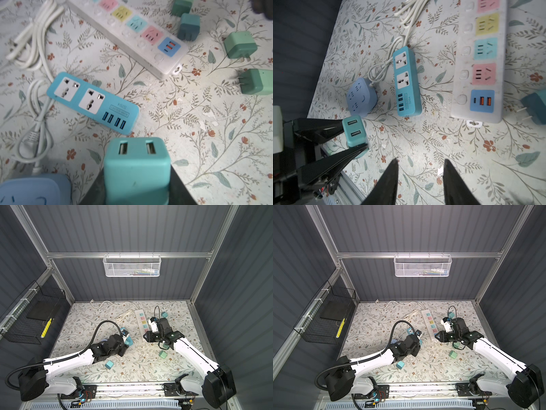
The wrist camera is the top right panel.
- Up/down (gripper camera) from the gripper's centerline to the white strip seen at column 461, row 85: up
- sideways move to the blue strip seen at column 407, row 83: left: 2.8 cm
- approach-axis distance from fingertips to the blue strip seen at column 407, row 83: 19.2 cm
